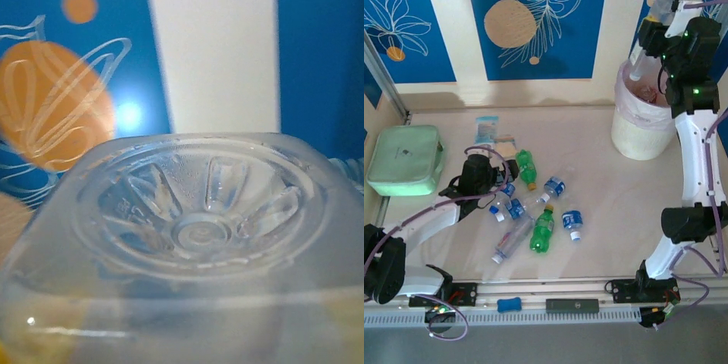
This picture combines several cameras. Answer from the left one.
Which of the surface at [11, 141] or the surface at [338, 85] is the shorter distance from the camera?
the surface at [338, 85]
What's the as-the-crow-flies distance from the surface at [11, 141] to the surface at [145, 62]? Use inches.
8.3 in
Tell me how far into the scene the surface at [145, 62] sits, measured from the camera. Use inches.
13.1 in
